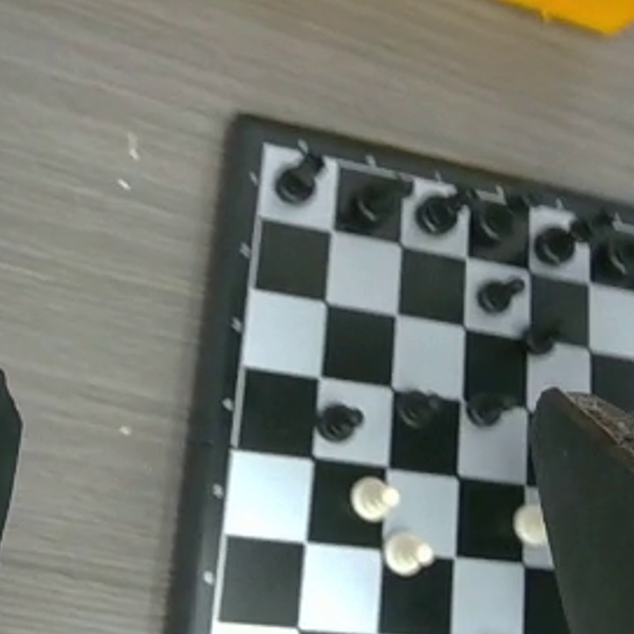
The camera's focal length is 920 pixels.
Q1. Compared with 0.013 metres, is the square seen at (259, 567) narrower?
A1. no

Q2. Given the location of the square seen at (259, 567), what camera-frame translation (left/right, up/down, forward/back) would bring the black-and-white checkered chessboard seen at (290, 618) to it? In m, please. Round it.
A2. left 0.01 metres, up 0.02 metres, forward 0.00 metres

